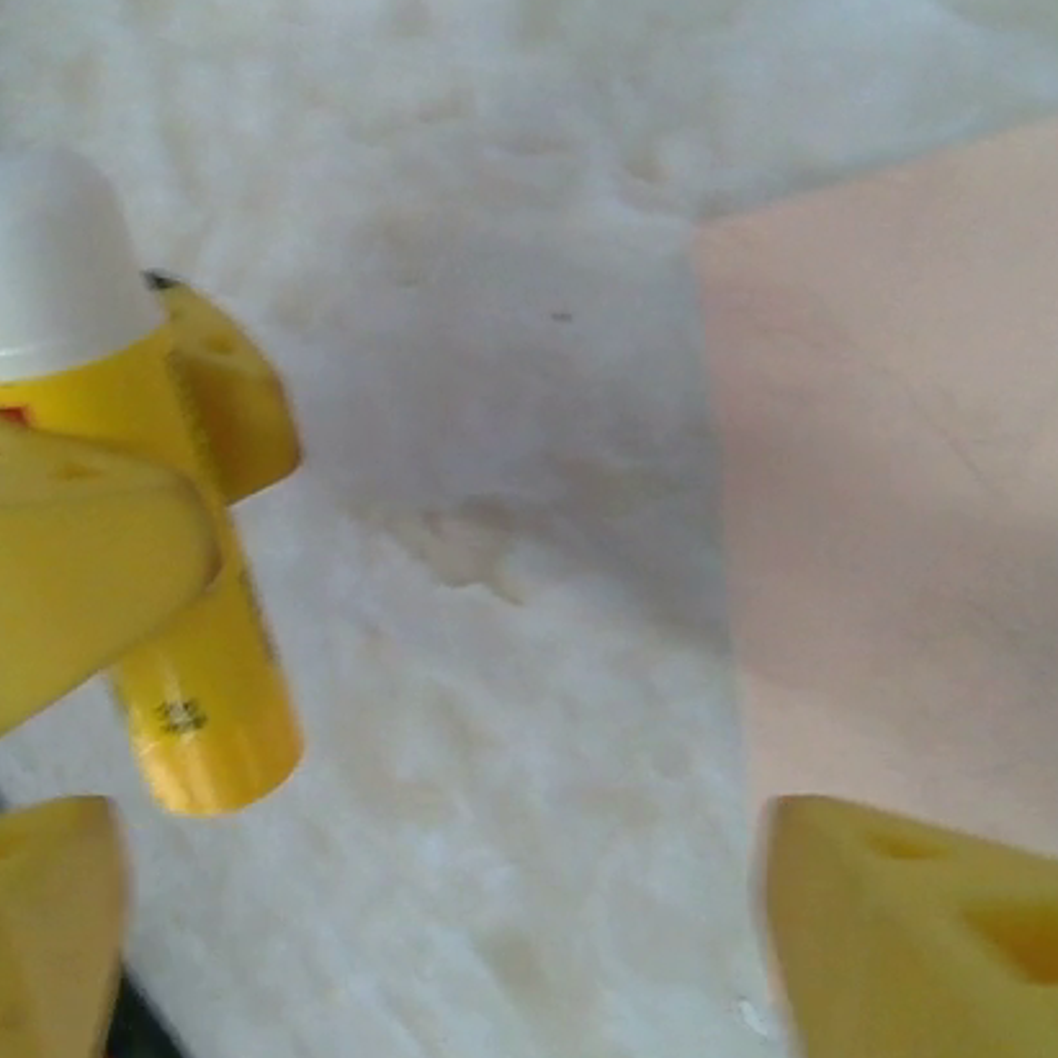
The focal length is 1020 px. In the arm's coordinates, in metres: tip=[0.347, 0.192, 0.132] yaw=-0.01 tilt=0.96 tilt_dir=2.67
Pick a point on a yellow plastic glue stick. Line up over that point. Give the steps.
Yellow plastic glue stick: pixel (57, 312)
Spot straight below the gripper: (1008, 641)
Offset right in the image ≈ -0.050 m
Offset up in the image ≈ 0.052 m
Image right, in the arm's axes = (cos(yaw), sin(yaw)) = (cos(-0.01), sin(-0.01)) = (1.000, -0.010)
Image up, in the arm's axes = (-sin(yaw), cos(yaw)) = (0.010, 1.000)
Move = offset right · image right + offset up · image up = -0.050 · (1.000, -0.010) + 0.052 · (0.010, 1.000) = (-0.049, 0.052) m
New position = tip + move = (0.347, 0.192) + (-0.049, 0.052) = (0.298, 0.244) m
Length of the move = √((-0.049)² + 0.052²) = 0.071 m
Already lined up (within 0.02 m)? 0.071 ≥ 0.02, so no
